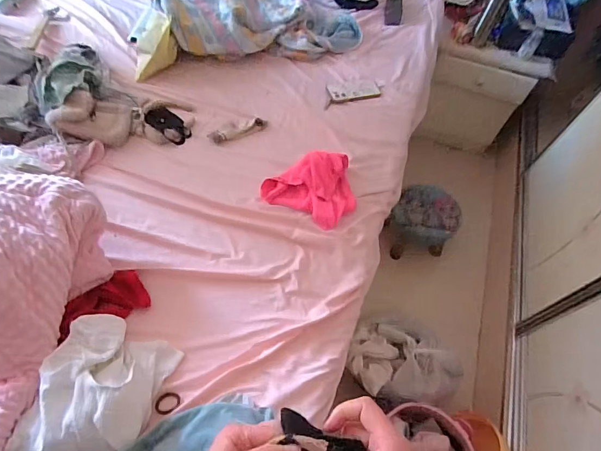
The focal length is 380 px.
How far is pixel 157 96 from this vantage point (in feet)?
3.843

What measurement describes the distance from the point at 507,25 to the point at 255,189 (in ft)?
4.534

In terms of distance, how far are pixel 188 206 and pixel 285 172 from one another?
10.49 inches

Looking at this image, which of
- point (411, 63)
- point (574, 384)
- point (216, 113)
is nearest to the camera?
point (574, 384)

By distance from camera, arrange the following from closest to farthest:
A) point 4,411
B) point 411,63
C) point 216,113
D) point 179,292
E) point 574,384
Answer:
1. point 4,411
2. point 179,292
3. point 574,384
4. point 216,113
5. point 411,63

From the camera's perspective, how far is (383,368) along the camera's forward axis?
1135 millimetres

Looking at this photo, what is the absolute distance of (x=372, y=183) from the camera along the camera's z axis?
3.546ft

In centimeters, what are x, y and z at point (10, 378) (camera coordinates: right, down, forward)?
(-47.7, 25.0, 57.3)

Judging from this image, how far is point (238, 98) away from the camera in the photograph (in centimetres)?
125.9

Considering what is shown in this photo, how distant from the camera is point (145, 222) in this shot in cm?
93.3

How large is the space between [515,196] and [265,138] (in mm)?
1175

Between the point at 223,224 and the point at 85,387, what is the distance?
494 mm

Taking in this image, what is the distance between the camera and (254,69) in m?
1.356

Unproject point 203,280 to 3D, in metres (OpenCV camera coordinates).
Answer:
(-0.228, 0.130, 0.867)

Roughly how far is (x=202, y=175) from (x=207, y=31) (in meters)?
0.536

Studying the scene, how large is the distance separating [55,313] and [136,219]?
1.087 feet

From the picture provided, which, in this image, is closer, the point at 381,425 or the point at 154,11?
the point at 381,425

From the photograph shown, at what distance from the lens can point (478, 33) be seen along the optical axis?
1728 millimetres

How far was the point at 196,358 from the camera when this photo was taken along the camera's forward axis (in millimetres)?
729

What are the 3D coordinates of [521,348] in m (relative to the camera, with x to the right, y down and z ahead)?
(0.696, 0.397, 1.232)

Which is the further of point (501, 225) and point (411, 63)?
point (501, 225)

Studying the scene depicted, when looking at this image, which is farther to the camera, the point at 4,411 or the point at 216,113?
the point at 216,113

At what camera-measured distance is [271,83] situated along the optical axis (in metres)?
1.313
